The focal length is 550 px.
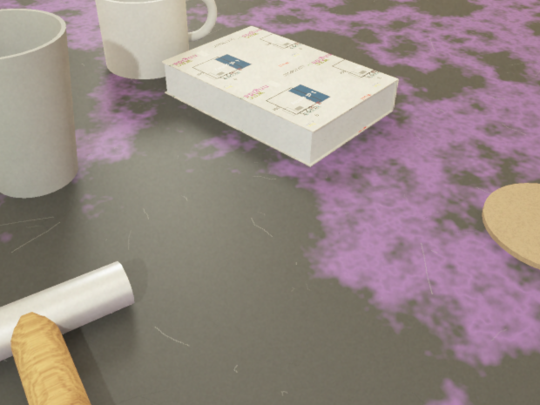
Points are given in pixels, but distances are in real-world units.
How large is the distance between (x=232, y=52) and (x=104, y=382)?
0.346 m

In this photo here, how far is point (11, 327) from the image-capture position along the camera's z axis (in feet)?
0.935

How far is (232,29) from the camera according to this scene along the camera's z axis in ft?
2.180

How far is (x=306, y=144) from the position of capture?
43.5 centimetres

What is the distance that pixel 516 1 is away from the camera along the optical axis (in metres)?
0.760

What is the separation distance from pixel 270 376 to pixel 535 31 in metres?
0.585

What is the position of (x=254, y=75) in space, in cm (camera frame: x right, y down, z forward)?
(-1.4, -11.5, 49.4)

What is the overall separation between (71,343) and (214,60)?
305 millimetres

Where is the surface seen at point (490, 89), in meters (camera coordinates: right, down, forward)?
(0.222, -0.114, 0.553)

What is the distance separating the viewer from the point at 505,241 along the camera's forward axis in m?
0.372

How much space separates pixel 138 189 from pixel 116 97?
151 mm

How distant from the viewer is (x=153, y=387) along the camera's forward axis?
0.287 metres

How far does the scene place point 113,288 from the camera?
0.308 m

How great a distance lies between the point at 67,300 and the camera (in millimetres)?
298

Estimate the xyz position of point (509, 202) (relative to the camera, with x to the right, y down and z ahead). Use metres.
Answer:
(0.176, 0.000, 0.405)

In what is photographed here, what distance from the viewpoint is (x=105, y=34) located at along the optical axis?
541mm
